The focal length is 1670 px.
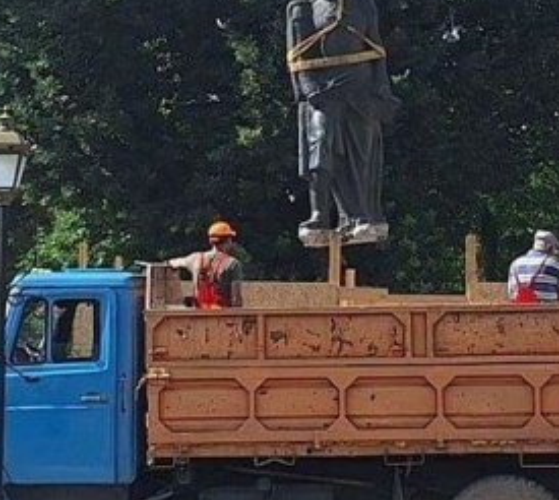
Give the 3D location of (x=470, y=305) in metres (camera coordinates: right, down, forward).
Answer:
(1.50, 0.44, 13.06)

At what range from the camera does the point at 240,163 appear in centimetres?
2612

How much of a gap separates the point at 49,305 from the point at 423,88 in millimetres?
12803

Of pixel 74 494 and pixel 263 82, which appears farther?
pixel 263 82

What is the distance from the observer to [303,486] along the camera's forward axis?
13.8 metres

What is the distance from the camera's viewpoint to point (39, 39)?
86.9ft

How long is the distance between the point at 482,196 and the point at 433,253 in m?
1.40

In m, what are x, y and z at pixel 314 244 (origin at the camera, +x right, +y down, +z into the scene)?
(0.34, -0.05, 16.39)

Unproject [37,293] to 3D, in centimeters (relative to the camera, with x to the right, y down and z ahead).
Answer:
(-195, 35, 1368)

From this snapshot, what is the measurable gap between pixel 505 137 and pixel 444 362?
52.3ft

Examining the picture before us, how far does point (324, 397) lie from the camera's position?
13169 mm

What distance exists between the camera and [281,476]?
13800mm

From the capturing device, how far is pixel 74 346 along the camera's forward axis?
13742 mm

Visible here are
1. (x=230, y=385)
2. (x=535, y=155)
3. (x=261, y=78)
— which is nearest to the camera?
(x=230, y=385)

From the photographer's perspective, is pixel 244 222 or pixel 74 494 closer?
pixel 74 494

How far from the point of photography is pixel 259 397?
13.2 m

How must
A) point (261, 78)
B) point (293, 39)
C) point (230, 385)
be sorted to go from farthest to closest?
point (261, 78) → point (293, 39) → point (230, 385)

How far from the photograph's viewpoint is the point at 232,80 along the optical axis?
2704 centimetres

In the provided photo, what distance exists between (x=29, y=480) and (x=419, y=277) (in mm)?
17932

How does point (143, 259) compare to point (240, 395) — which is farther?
point (143, 259)

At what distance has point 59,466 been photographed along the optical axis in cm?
1362

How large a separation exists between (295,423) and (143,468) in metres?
1.48

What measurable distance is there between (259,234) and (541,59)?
5.62m
